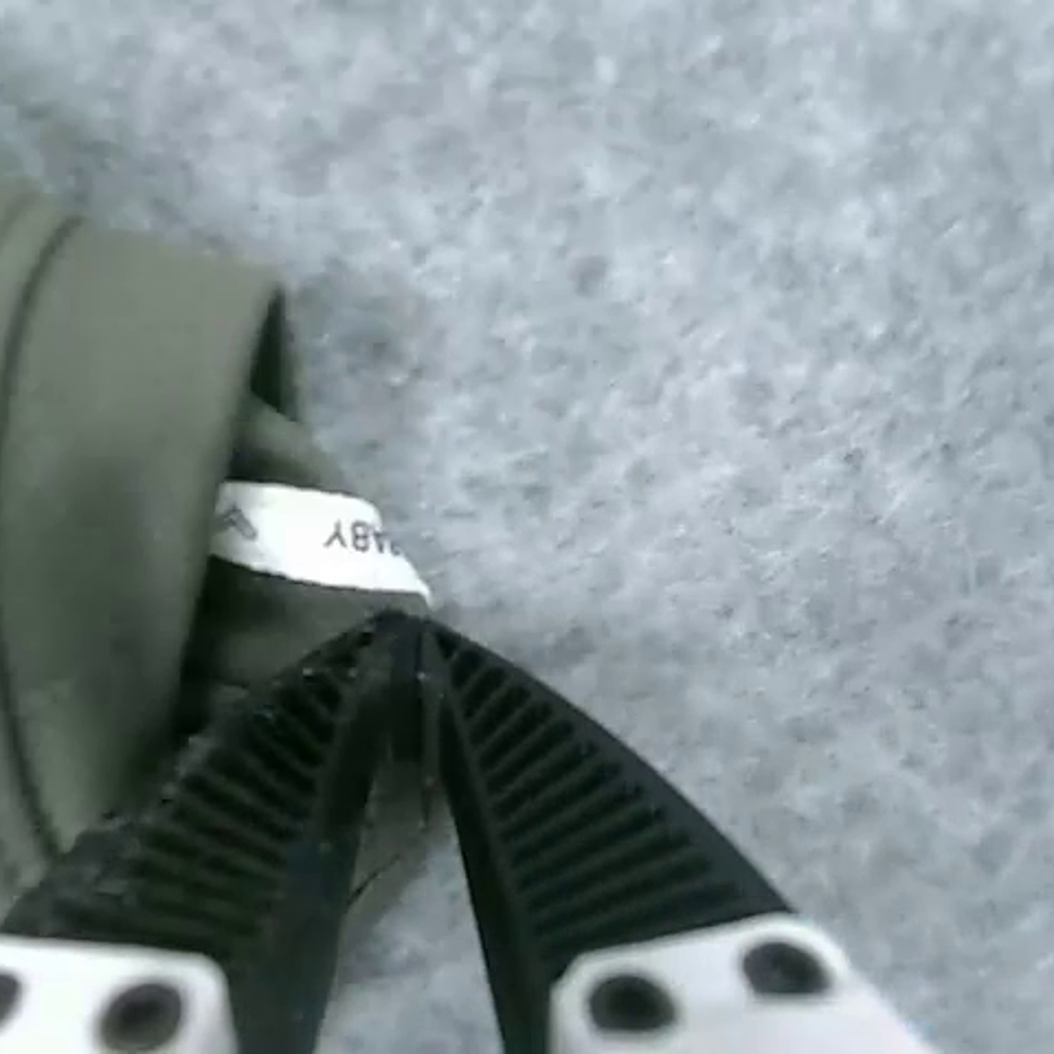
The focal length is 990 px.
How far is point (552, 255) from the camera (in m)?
0.112
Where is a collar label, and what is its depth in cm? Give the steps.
Pixel: (308, 534)
Edges: (318, 583), (335, 493)
Apparent size = sqrt((335 - 318)^2 + (583 - 493)^2) = 92 px
Physical size ≈ 1.1 cm
Distance = focal length * physical size / apparent size = 990 * 1.1 / 92 = 11.8 cm
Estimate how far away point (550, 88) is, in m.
0.106
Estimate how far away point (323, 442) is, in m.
0.117
